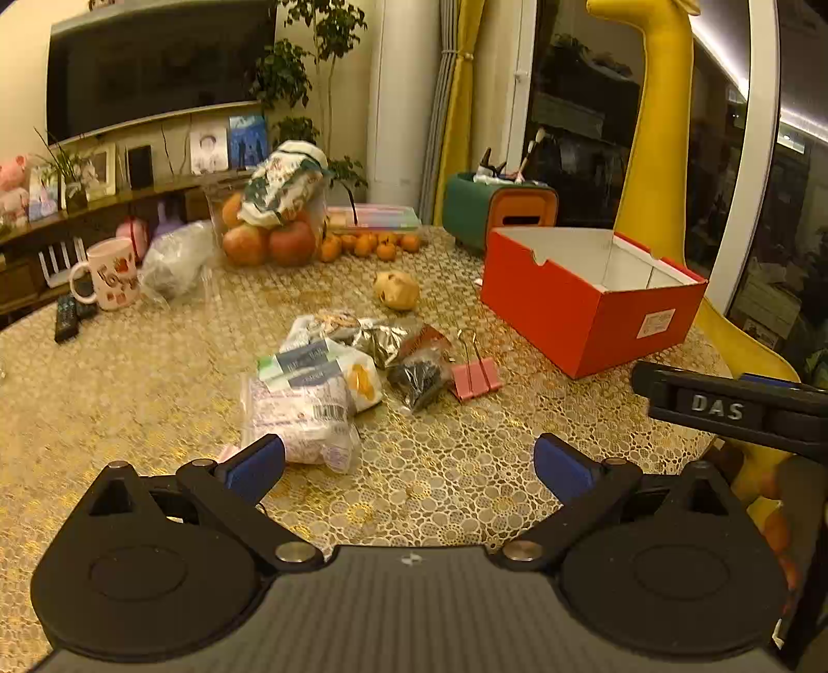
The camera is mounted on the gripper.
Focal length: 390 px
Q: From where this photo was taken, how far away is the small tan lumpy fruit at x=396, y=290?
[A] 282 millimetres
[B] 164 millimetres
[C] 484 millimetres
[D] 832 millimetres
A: C
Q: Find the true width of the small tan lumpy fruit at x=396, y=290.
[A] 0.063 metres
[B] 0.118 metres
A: A
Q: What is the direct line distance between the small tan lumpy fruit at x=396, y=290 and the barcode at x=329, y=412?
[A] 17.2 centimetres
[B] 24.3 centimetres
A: B
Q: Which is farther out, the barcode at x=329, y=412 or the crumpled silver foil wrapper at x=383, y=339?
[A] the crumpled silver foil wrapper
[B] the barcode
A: A
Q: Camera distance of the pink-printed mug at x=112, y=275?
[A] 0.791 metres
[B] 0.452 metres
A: B
